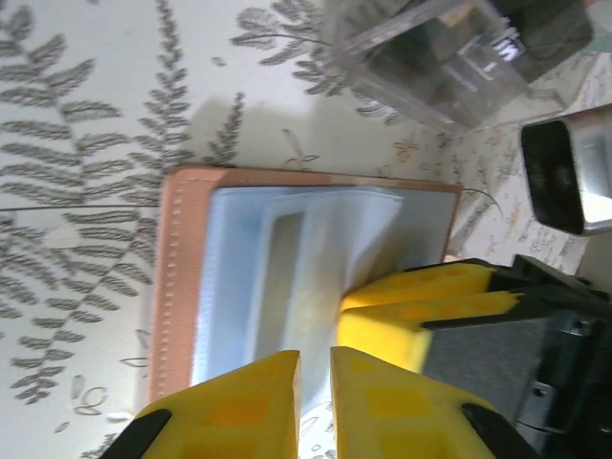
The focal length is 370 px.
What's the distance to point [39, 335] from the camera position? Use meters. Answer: 0.087 m
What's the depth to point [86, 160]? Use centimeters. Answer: 8.3 cm
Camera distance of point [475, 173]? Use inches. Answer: 8.7 in
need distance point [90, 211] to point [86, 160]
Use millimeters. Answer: 12 mm
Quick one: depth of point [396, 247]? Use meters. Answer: 0.174 m
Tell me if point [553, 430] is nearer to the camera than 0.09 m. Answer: no
